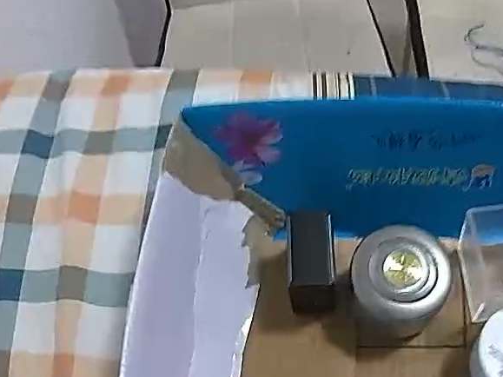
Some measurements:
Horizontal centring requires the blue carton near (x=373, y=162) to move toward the left.
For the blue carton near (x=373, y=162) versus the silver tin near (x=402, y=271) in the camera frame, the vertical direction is up.
